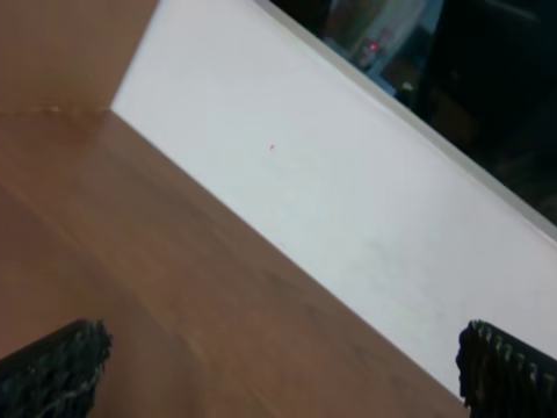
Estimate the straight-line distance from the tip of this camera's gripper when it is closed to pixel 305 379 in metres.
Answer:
0.522

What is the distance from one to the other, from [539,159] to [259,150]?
20.92 inches

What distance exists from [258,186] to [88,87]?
38.3 centimetres

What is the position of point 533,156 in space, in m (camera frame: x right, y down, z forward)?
(0.478, -0.099, 0.695)

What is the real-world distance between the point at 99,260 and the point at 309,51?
49.4cm

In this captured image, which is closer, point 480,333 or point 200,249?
point 480,333

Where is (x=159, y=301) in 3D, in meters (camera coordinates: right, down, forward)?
(-0.163, 0.126, 0.517)

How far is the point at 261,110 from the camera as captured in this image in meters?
0.737

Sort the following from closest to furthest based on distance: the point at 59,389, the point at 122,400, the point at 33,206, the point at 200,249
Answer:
the point at 59,389
the point at 122,400
the point at 33,206
the point at 200,249

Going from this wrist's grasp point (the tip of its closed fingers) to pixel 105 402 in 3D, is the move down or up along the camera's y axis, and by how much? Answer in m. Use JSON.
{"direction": "down", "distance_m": 0.162}

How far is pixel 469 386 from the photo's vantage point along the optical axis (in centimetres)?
9.4

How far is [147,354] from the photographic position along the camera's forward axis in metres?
0.447

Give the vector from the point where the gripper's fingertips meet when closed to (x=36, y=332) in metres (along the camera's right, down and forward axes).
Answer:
(-0.253, 0.095, 0.298)

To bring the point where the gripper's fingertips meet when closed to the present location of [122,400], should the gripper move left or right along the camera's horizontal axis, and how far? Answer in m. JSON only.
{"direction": "left", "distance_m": 0.163}

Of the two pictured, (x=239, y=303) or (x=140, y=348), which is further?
(x=239, y=303)

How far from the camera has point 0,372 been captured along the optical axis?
68 millimetres

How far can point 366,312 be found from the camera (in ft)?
2.593

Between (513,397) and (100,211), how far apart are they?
1.957 ft

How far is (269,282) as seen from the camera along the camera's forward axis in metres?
0.696

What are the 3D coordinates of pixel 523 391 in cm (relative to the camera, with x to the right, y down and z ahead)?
(4.8, 3.6, 7.3)

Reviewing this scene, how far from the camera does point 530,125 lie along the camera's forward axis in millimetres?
682

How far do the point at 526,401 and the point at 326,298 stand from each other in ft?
2.329

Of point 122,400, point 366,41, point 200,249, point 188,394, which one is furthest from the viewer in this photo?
point 366,41

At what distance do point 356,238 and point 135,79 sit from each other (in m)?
0.569

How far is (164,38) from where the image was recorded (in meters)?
0.753

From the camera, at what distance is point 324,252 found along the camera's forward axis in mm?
779

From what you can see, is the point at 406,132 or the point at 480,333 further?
the point at 406,132
